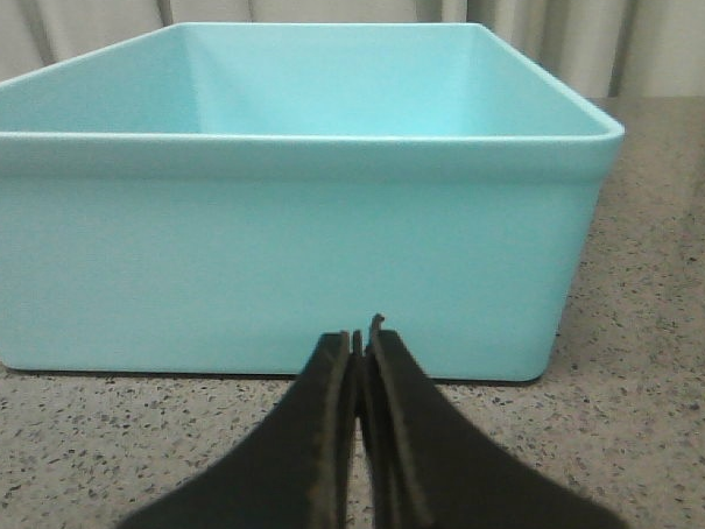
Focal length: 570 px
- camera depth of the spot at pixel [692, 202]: 38cm
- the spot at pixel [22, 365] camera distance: 23cm
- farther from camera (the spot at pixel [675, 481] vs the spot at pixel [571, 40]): the spot at pixel [571, 40]
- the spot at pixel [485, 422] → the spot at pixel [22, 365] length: 18cm
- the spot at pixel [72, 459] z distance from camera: 20cm
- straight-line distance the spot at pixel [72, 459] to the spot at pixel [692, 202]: 38cm
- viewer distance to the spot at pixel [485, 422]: 21cm
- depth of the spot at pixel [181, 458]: 20cm
